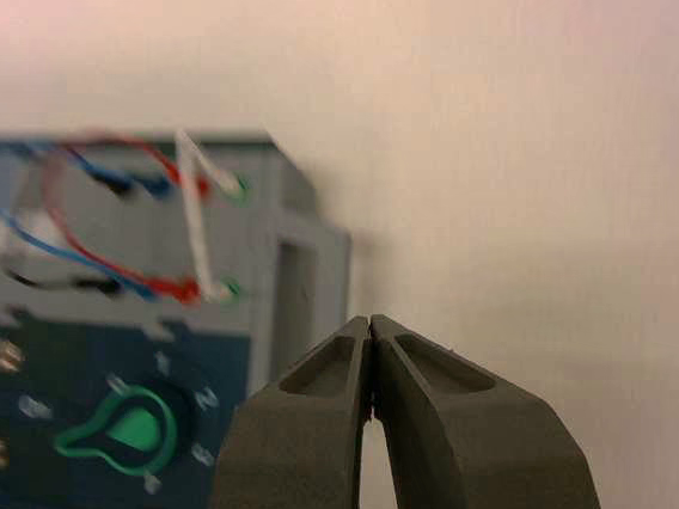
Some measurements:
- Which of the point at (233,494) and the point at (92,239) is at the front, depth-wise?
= point at (233,494)
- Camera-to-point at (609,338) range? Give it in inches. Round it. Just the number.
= 12
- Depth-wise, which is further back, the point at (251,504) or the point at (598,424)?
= point at (598,424)
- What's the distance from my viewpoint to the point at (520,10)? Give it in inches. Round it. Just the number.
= 13
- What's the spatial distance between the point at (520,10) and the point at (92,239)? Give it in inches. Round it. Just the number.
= 12
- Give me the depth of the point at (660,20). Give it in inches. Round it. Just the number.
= 13
